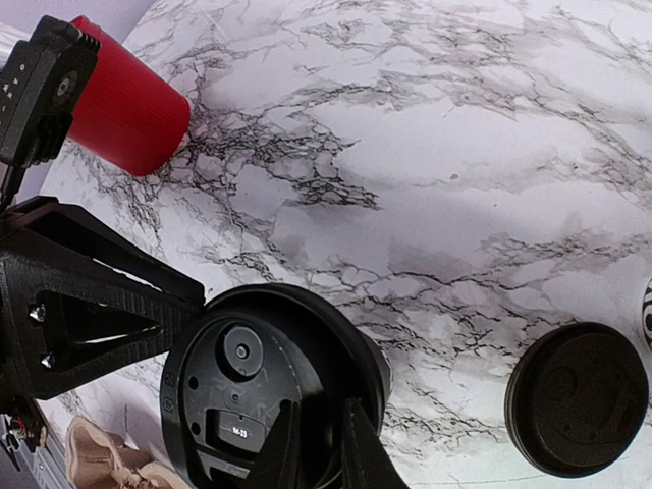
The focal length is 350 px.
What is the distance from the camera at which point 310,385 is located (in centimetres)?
9.7

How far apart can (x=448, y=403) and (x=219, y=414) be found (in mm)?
141

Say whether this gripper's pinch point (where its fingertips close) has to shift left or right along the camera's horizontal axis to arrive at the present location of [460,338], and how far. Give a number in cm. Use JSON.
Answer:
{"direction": "right", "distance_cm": 8.5}

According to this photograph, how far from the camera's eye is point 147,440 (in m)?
0.254

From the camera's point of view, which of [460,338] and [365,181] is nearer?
[460,338]

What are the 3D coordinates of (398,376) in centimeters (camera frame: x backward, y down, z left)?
(-20.1, 8.3, -5.0)

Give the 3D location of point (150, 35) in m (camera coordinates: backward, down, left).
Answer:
(-0.455, -0.331, 0.269)

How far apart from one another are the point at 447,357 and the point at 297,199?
0.153 metres

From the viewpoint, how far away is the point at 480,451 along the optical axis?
16.9 centimetres

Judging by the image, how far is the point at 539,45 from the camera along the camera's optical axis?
0.221 m

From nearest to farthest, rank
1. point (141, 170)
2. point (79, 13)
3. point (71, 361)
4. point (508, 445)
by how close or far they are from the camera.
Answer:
point (71, 361) < point (508, 445) < point (141, 170) < point (79, 13)

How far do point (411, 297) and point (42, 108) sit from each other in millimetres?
212

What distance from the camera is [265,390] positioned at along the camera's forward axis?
0.335ft

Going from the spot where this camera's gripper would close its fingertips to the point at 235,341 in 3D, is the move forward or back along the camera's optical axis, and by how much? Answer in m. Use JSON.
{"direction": "forward", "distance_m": 0.017}

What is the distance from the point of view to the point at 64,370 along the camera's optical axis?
0.105 m

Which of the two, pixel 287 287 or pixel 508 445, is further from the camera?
pixel 508 445

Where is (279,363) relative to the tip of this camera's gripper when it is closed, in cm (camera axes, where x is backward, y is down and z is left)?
(-0.8, -1.5, 1.3)

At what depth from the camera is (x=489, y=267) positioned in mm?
199

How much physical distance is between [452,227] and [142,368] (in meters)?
0.280

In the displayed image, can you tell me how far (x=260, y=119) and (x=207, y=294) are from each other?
159 mm

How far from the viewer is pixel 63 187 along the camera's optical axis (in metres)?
0.425

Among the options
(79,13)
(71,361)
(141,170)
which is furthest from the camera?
(79,13)

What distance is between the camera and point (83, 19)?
8.51 inches

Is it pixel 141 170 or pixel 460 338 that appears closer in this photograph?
pixel 460 338

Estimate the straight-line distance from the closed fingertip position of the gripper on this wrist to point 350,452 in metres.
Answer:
0.024

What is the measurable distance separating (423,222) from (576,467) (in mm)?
176

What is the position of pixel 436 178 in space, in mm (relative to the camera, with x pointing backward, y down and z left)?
(-226, -42, -80)
